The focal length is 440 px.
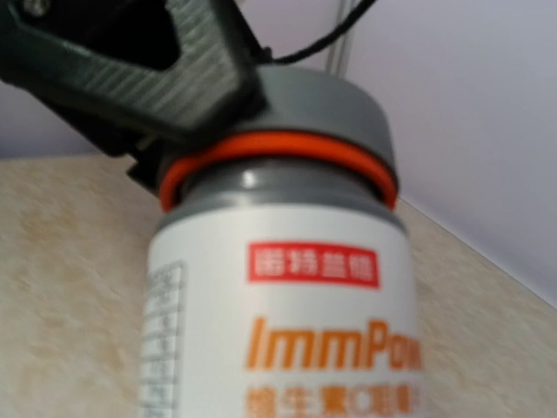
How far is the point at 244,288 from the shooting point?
0.194 ft

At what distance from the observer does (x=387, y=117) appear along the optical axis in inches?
32.05

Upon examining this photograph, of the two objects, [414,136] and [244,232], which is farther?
[414,136]

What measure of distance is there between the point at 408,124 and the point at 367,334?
2.523 feet

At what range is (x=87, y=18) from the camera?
0.330ft

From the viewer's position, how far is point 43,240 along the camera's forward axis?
472 millimetres

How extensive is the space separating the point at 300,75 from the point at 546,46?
621 millimetres

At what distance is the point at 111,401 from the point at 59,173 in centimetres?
41.9

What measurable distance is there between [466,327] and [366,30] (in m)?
0.614

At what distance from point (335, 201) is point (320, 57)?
89.3cm

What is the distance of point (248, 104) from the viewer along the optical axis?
7.2 centimetres

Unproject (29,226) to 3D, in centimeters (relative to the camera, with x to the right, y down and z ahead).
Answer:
(-29.3, 2.1, 49.1)

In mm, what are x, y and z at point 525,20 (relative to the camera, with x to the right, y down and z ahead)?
(359, -269, 555)

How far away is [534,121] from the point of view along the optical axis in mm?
565

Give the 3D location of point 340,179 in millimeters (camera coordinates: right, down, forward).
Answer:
(11, -5, 73)

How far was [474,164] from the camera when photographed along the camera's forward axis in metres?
0.661

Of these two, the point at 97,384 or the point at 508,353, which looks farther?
the point at 508,353

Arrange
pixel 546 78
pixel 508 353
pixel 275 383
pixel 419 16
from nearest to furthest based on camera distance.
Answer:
pixel 275 383
pixel 508 353
pixel 546 78
pixel 419 16

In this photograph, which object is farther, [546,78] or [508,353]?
[546,78]

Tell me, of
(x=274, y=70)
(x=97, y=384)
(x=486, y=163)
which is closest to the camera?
(x=274, y=70)

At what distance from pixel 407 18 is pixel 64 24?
769 mm

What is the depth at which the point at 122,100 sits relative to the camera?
0.078 meters

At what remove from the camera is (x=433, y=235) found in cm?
64.9
